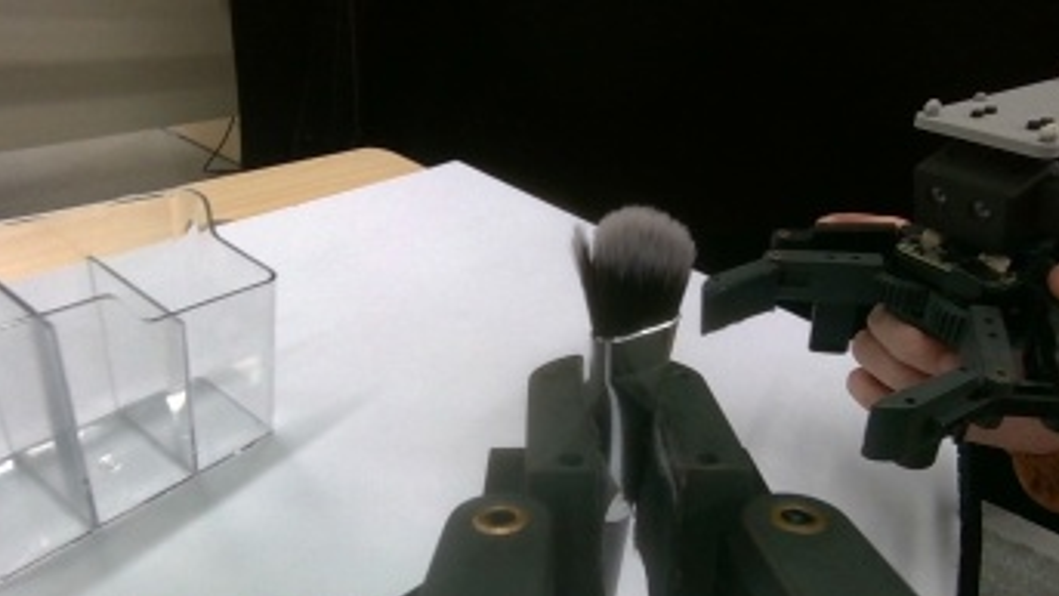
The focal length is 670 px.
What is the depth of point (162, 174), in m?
1.77
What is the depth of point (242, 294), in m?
0.26
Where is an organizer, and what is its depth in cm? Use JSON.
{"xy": [84, 316], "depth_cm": 20.6}
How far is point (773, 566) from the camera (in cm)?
6.3
